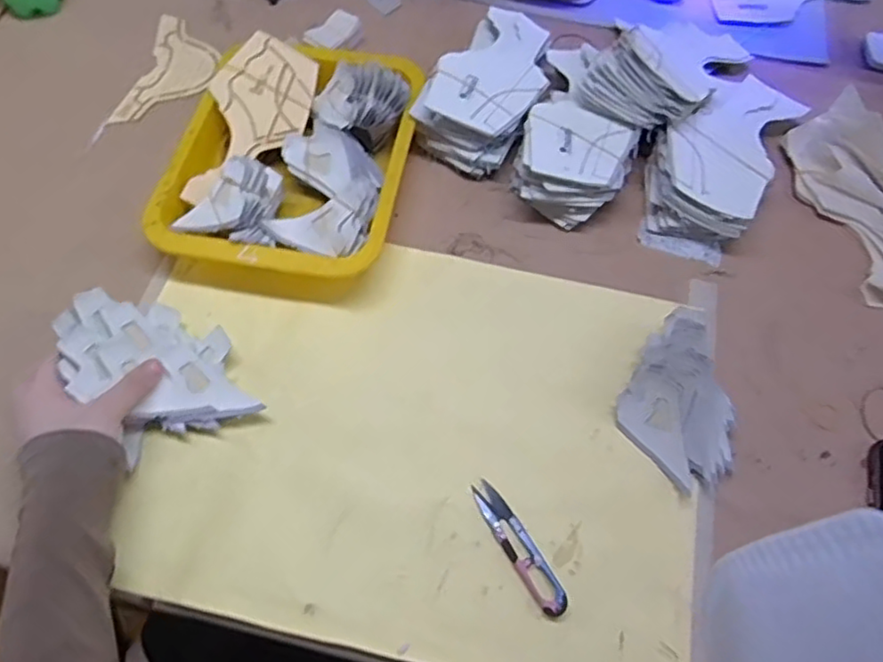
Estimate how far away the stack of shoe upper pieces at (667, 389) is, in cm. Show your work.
Edge pixels: (666, 318), (715, 485)
True span ≈ 12.8 cm
Apparent span = √((715 - 666)² + (485 - 318)²) = 174 px
Focal length ≈ 670 px
Depth = focal length · true span / apparent span = 670 · 12.8 / 174 = 49.3 cm
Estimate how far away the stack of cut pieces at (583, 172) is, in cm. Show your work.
Edge pixels: (599, 115), (549, 220)
True span ≈ 10.6 cm
Apparent span = √((599 - 549)² + (220 - 115)²) = 116 px
Depth = focal length · true span / apparent span = 670 · 10.6 / 116 = 61.2 cm
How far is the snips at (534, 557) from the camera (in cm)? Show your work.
Edge pixels: (479, 484), (562, 615)
True span ≈ 10.7 cm
Apparent span = √((562 - 479)² + (615 - 484)²) = 155 px
Depth = focal length · true span / apparent span = 670 · 10.7 / 155 = 46.3 cm
